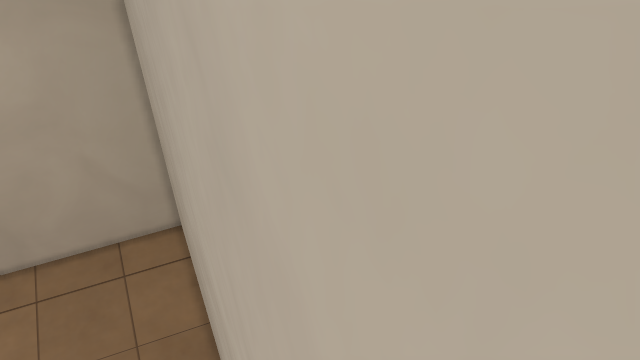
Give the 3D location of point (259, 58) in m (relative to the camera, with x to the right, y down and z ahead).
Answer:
(-0.018, -0.035, 0.160)

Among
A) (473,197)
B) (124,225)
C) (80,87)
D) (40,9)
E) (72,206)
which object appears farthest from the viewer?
(124,225)

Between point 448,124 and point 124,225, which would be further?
point 124,225

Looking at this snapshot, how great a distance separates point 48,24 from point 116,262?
0.981 m

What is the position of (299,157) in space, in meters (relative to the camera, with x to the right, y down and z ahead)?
(-0.005, -0.006, 0.146)

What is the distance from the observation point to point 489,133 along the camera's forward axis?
2.44 inches

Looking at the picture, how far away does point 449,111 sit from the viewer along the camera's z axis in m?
0.069

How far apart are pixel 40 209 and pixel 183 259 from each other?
21.74 inches

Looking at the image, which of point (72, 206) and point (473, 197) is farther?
point (72, 206)

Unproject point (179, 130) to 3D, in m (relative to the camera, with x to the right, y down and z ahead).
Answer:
(-0.164, -0.058, 0.642)

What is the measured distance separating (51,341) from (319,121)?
83.61 inches

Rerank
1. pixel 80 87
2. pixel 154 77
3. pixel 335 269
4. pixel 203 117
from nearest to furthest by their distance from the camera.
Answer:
pixel 335 269
pixel 203 117
pixel 154 77
pixel 80 87

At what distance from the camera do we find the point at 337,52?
0.327 feet

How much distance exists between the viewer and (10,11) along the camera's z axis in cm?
151.5

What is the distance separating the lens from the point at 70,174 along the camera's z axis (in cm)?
194.2

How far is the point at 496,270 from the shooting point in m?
0.068

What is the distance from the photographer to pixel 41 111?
174.4cm

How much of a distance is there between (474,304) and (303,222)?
0.089 meters

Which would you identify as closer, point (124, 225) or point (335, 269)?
point (335, 269)

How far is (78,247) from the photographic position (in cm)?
218.4

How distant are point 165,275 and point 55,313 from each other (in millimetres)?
406

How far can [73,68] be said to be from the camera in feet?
5.544

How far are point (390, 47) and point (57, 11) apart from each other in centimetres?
172.7
